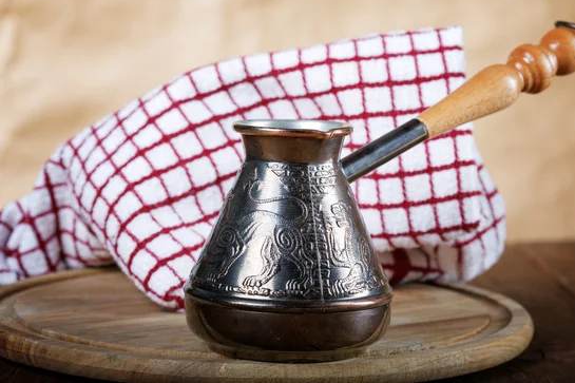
Prompt: how big is the pot base at (286,332) lengthwise
Measure in inches. Tell me briefly.
Response: Looks like 3.3in.

Prompt: Judging by the image, how wide do you think the black metal ferrule at (383,149) is (inches)? Tell me briefly.
Response: 0.4in or so.

Prompt: Tell me how long the black metal ferrule at (383,149) is, end to end. Measure in inches. Tell me briefly.
Response: close to 1.7in

Prompt: What would the pot rim at (293,128) measure tip to tip (inches)? Tell me briefly.
Response: I'd guess 2.1in.

